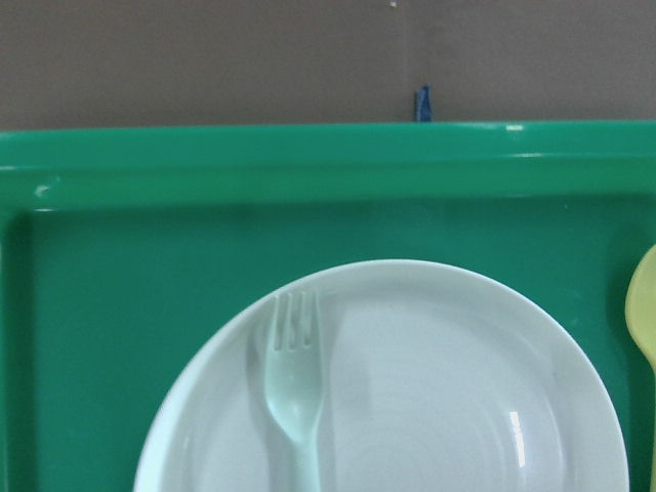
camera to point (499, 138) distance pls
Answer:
7 inches
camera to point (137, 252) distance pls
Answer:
8 inches
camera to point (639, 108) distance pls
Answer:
8 inches
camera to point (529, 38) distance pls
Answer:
8 inches
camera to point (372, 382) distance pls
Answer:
7 inches
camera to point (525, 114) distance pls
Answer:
8 inches
